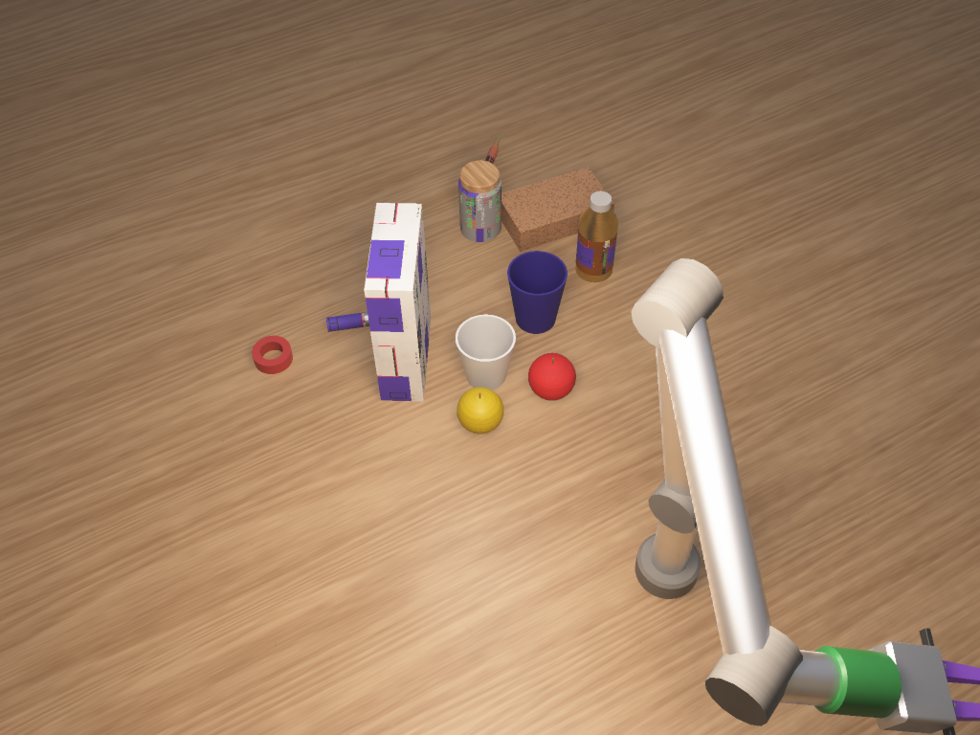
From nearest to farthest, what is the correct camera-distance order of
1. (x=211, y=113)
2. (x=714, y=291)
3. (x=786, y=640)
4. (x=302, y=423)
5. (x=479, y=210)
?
(x=786, y=640) → (x=714, y=291) → (x=302, y=423) → (x=479, y=210) → (x=211, y=113)

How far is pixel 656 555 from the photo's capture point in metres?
1.26

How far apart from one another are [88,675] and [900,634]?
948 mm

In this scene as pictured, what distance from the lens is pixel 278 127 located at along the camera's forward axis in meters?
1.83

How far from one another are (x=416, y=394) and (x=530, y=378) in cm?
15.7

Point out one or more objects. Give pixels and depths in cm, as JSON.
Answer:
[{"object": "box", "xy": [398, 300], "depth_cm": 131.0}, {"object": "bottle", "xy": [596, 239], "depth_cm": 153.5}]

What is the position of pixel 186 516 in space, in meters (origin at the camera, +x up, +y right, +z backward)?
(-0.190, -0.387, -1.370)

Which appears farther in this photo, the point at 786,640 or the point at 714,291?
the point at 714,291

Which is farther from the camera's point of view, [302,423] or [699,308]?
[302,423]

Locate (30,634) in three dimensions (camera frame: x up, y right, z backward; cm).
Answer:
(-31.6, -54.5, -127.4)

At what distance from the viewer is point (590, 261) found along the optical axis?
1574 millimetres

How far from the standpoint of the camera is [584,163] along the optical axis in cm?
176.8

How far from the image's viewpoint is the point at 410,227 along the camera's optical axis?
1.36 metres

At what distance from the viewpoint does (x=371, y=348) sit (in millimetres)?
1534

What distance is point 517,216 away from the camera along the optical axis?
5.357ft

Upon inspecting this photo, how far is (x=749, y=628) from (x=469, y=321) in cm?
67.6

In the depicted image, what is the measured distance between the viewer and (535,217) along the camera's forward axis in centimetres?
163.1

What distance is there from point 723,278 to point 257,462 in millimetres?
730
